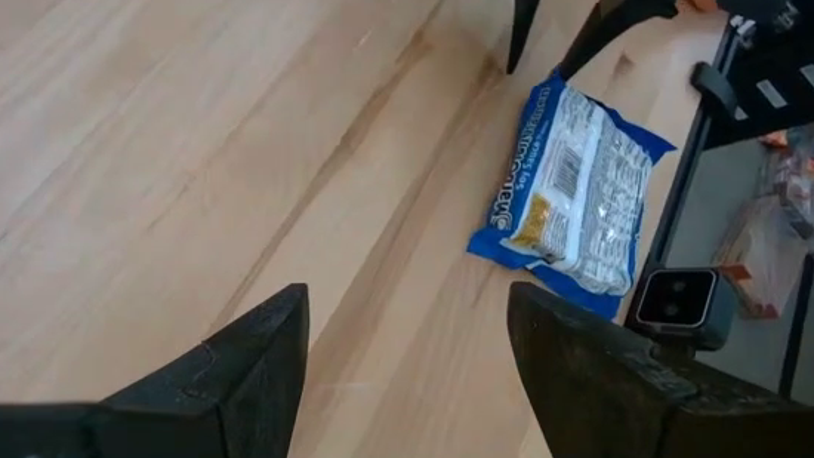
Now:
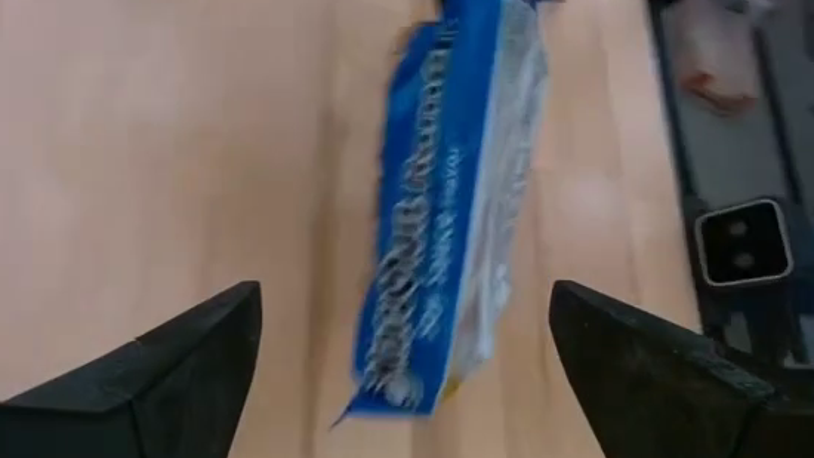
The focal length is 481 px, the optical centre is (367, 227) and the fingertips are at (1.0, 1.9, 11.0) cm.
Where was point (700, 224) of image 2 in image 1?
[651, 277]
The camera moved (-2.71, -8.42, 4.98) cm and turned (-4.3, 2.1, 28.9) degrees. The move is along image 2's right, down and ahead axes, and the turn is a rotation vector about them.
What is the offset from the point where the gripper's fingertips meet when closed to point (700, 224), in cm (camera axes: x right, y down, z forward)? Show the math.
Match in image 1: (651, 277)
Lens distortion: small
With the camera's turn undone = (651, 277) rotated by (4.3, -2.1, -28.9) degrees = (610, 105)
Disparity in y = 105 - 224 = -119 px
Pixels from centre = 105 - 227 = -122 px
Depth = (focal length * move down - pixels from centre * move ahead) / disparity = (481 * (-8.42) - (-122) * 4.98) / (-119) = (-4050.02 - (-607.56)) / (-119) = -3442.46 / (-119) = 28.9 cm
Right of the camera ≈ 20.2 cm
Down from the camera ≈ -0.1 cm
From the fingertips = (right, down, depth) - fingertips = (20.2, -0.1, 28.9) - (1.0, 1.9, 11.0) = (19.2, -2.0, 17.9) cm
Between the fingers? no
